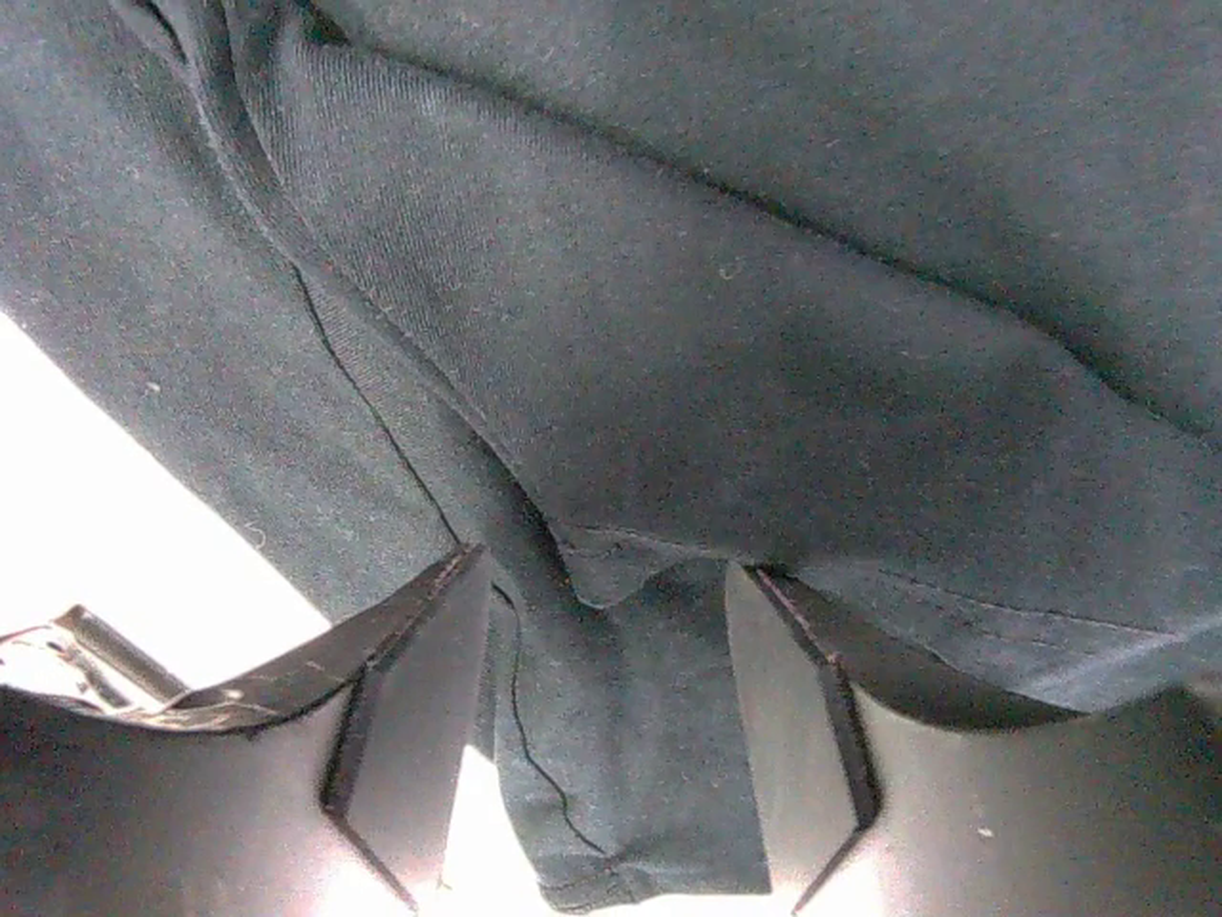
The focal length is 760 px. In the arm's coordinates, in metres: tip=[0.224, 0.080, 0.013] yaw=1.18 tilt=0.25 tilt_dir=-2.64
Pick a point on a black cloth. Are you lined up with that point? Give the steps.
Black cloth: pixel (634, 297)
Where the gripper would land: (604, 560)
Gap right in the picture ≈ 0.006 m
Gap up in the picture ≈ 0.057 m
Picture right, in the arm's axes = (cos(yaw), sin(yaw)) = (cos(1.18), sin(1.18)) = (0.381, 0.925)
Picture up, in the arm's axes = (-sin(yaw), cos(yaw)) = (-0.925, 0.381)
Move = gap right × picture right + gap up × picture up = 0.006 × (0.381, 0.925) + 0.057 × (-0.925, 0.381) = (-0.050, 0.027) m
Goal = tip + move = (0.224, 0.080) + (-0.050, 0.027) = (0.174, 0.107) m
Length of the move = √((-0.050)² + 0.027²) = 0.057 m
Lined up (within 0.02 m)? 0.057 ≥ 0.02, so no
